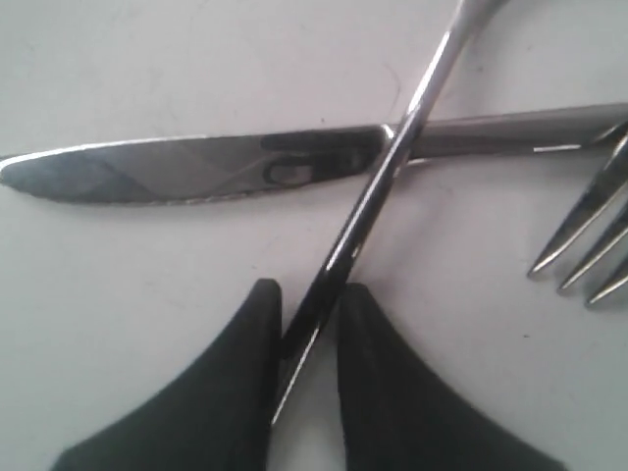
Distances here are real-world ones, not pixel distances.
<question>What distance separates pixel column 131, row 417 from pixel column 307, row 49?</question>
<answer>89 mm</answer>
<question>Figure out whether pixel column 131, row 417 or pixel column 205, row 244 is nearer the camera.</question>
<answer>Pixel column 131, row 417</answer>
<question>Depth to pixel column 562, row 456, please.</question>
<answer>124 mm</answer>
